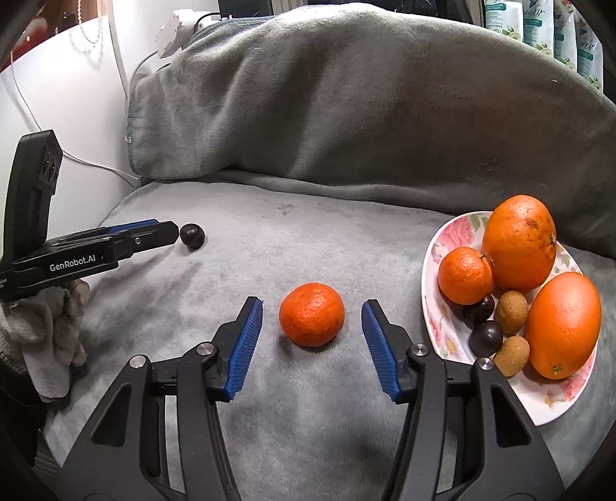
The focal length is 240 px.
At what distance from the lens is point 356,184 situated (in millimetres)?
253

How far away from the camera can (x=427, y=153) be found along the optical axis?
0.632ft

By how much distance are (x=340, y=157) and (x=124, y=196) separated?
402mm

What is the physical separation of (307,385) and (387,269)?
0.342 feet

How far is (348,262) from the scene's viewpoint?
0.615 feet

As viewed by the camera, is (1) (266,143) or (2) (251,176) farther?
(2) (251,176)

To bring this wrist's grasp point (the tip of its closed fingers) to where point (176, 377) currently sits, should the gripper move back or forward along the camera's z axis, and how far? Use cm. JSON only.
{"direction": "back", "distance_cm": 7.1}

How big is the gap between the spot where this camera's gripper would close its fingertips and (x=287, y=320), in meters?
0.02

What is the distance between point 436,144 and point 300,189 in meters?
0.16

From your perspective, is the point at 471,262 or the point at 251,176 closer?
the point at 471,262

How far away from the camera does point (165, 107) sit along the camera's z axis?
25.7 centimetres

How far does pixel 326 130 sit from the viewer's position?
0.709 ft

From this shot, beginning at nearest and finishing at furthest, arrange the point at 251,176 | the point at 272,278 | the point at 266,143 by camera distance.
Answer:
the point at 272,278
the point at 266,143
the point at 251,176

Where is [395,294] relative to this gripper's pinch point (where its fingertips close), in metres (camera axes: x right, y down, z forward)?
(0.062, 0.001, 0.033)

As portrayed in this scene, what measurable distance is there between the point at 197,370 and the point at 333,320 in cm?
8.4

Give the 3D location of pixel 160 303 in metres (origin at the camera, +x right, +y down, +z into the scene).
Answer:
(-0.135, 0.054, 0.179)

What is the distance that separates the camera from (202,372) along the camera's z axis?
0.06 m

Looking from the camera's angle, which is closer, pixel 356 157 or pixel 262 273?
pixel 262 273

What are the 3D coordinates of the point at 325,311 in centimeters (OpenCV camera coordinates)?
(0.9, 3.8, 12.9)

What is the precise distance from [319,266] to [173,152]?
28.9 cm

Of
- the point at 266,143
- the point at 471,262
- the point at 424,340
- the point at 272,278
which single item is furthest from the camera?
the point at 266,143

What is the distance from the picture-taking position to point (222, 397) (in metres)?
0.06

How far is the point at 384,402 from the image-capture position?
0.11 meters

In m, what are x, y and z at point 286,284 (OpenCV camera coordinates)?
(-0.018, 0.032, 0.180)

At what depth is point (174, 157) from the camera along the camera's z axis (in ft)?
1.00

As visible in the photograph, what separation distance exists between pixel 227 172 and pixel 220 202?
58 mm

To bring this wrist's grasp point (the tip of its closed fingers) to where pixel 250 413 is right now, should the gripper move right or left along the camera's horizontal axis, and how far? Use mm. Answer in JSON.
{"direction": "left", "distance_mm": 37}
